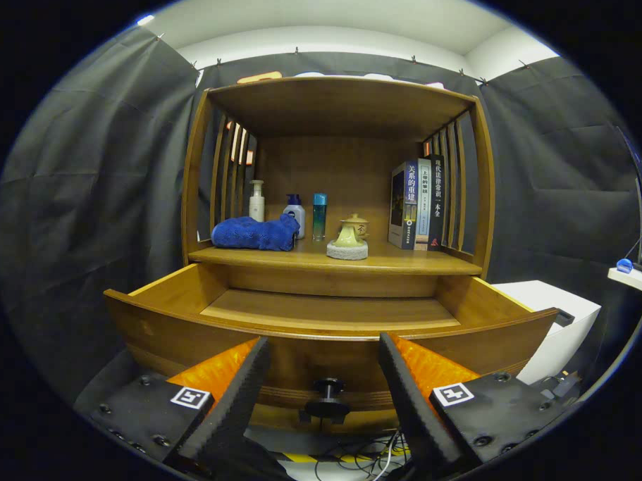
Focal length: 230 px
| straight-line distance the cabinet at (337,197) to the small ceramic jar at (350,237) | 33.9 centimetres |
| distance from camera to the cabinet at (337,197) | 73.0 centimetres |
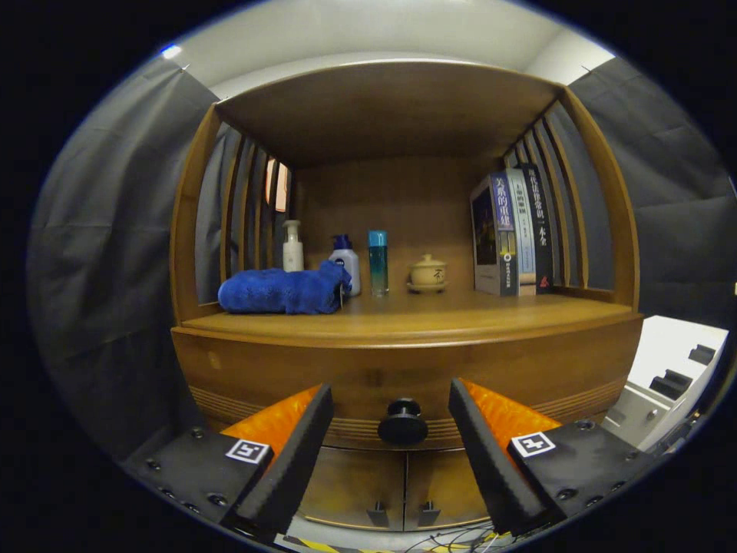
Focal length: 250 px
| straight-line distance the blue towel at (282,290) to the spot at (259,309) | 5.2 centimetres |
| distance from camera to the spot at (599,304) | 22.5 centimetres |
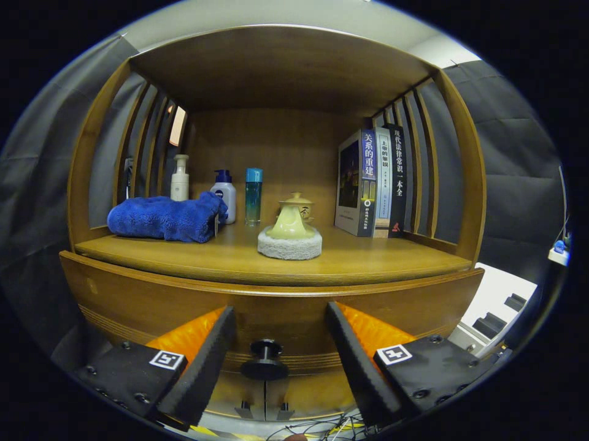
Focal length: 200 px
| straight-line distance the closed drawer at (139,303) to the lidded teacup at (291,225) | 19.4 centimetres |
| distance from camera to the closed drawer at (139,303) | 13.0 centimetres |
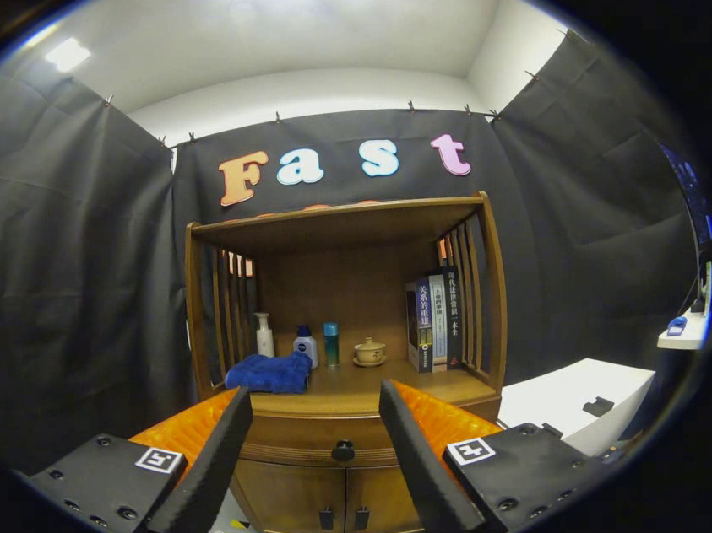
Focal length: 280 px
| straight-line distance the countertop at (372,384) to the folded blue cloth at (269,374) | 23.2 centimetres |
| distance from camera to the countertop at (372,384) | 57.5 centimetres |
